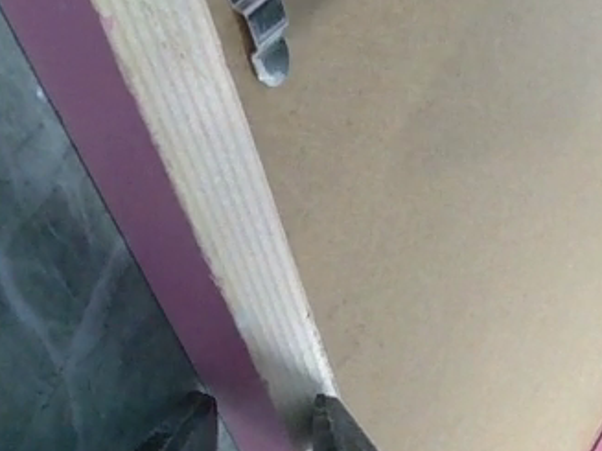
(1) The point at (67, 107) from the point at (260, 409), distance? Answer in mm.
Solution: Looks like 62 millimeters.
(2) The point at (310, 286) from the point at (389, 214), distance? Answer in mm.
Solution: Looks like 28 millimeters.
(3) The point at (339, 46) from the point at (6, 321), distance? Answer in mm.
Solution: Looks like 74 millimeters.
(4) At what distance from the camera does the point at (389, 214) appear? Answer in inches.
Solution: Looks like 6.8 inches.
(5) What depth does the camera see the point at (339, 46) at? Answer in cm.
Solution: Its depth is about 14.4 centimeters.
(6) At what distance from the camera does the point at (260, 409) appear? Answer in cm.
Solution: Estimated at 13.8 centimeters.
